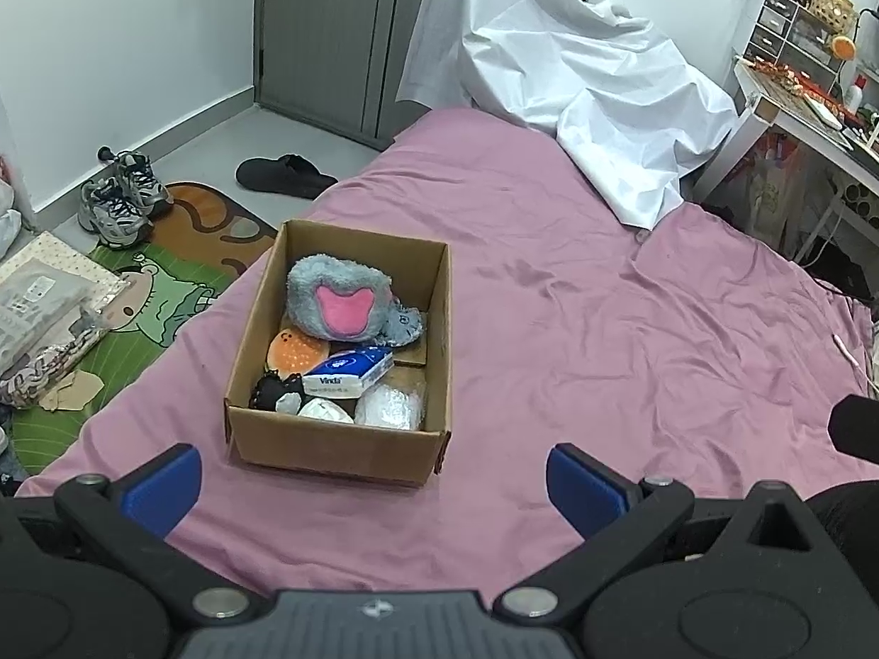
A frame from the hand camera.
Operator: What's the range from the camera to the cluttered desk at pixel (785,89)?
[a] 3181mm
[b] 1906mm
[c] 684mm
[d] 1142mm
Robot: c
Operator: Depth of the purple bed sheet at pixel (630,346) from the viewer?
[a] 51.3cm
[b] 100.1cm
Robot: a
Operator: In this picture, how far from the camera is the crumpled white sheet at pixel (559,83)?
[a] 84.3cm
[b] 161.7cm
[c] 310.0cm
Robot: a
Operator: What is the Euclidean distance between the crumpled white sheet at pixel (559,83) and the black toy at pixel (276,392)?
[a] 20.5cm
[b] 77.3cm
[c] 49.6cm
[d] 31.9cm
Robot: b
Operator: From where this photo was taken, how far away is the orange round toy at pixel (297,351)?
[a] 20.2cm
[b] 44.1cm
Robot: b
